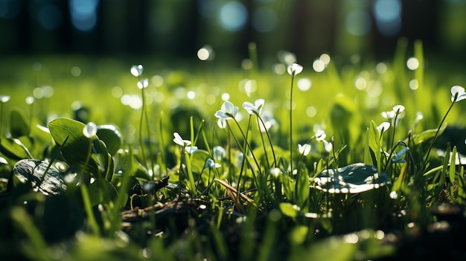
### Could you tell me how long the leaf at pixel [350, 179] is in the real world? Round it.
4 cm.

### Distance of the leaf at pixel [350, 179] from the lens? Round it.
38 cm.

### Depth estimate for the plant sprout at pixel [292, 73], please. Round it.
40 cm.

